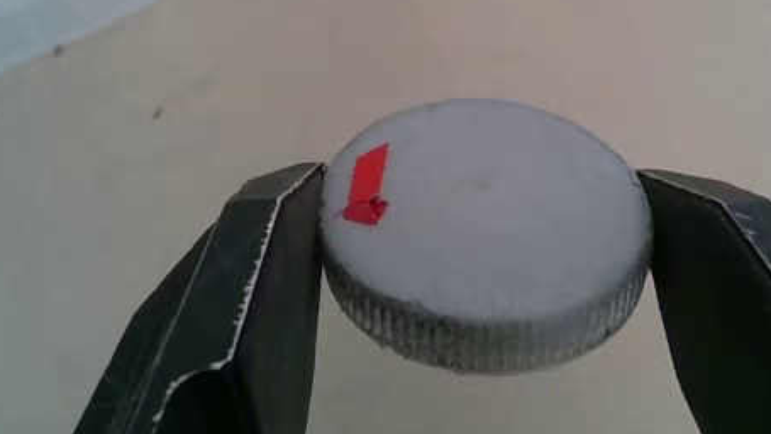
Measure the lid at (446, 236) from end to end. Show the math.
Real size ≈ 4.3 cm
Edges: (321, 236), (651, 236)
Apparent size = 651 - 321 = 330 px
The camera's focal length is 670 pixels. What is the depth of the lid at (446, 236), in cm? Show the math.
Distance from the camera = focal length × real size / apparent size = 670 × 4.3 / 330 = 8.7 cm
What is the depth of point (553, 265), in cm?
8.2
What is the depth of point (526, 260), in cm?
8.2
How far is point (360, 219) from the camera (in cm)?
8.9
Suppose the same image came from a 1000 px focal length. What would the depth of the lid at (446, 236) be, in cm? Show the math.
Distance from the camera = focal length × real size / apparent size = 1000 × 4.3 / 330 = 13.0 cm
